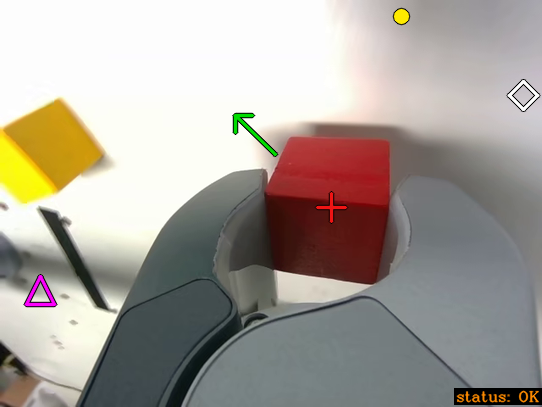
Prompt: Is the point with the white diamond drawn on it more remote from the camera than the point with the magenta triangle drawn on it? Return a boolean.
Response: false

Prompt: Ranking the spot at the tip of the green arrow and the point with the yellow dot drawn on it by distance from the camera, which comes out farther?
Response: the spot at the tip of the green arrow

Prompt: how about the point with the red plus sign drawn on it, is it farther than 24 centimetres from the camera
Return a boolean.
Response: false

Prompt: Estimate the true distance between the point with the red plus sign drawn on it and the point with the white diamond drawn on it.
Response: 9.0 centimetres

